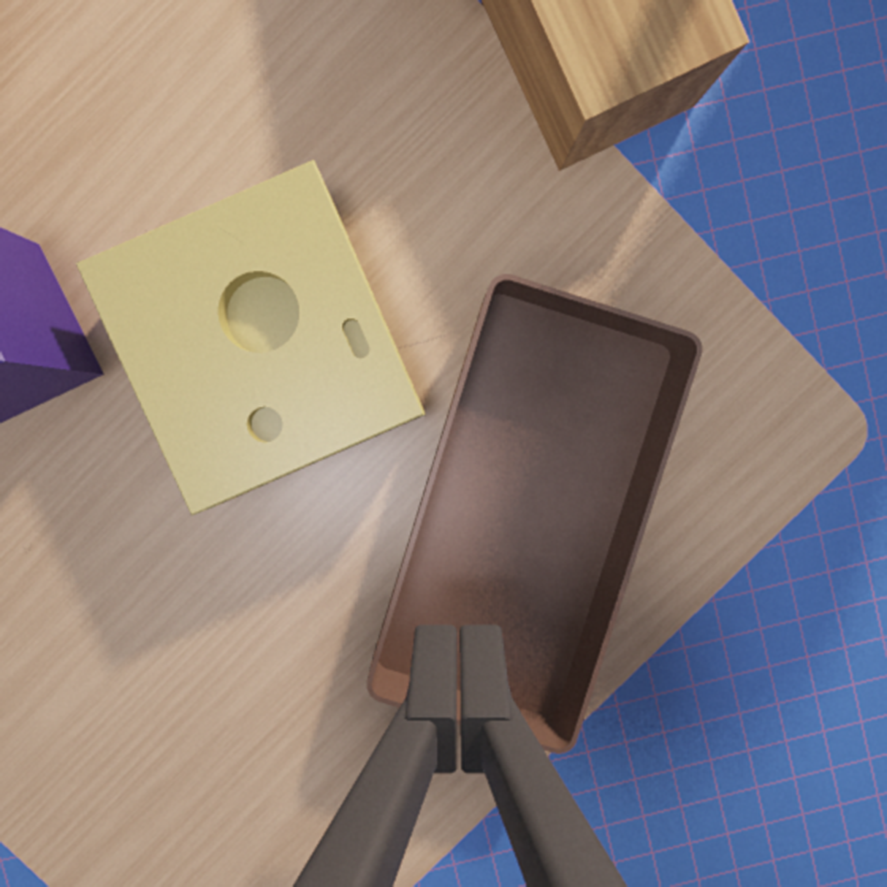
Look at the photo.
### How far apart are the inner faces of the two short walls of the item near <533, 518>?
roughly 4.9 in

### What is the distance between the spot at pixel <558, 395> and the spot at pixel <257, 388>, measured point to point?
roughly 3.6 in

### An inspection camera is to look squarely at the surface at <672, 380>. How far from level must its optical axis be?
roughly 0 deg

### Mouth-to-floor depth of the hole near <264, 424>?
roughly 0.2 in

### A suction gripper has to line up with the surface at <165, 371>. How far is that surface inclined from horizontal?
roughly 0 deg

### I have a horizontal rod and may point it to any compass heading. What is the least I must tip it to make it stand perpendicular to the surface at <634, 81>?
roughly 90 deg

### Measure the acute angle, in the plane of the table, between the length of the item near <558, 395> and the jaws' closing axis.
roughly 72 deg

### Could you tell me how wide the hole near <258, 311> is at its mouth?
roughly 0.9 in

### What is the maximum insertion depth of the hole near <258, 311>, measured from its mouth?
roughly 0.3 in

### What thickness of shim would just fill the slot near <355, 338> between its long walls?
roughly 0.2 in

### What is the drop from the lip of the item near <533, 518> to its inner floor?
roughly 0.8 in

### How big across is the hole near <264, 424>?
roughly 0.4 in

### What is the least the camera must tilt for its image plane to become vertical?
roughly 87 deg

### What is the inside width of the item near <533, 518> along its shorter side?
roughly 2.4 in

